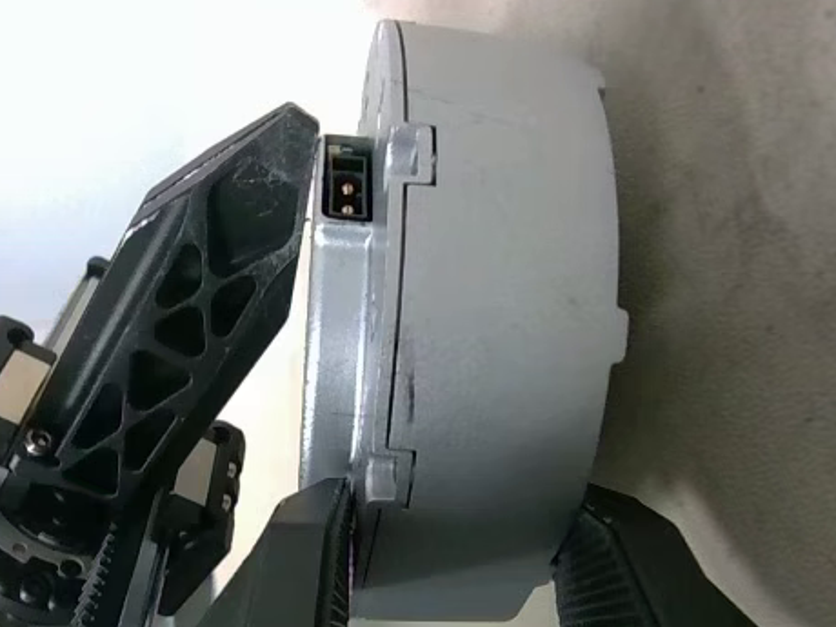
What is the longest dimension of the motor housing?
A) 4.2 cm
B) 2.3 cm
C) 7.8 cm
D) 1.2 cm
C
In this image, is the motor housing narrower than 2 cm?
A) No
B) Yes
A
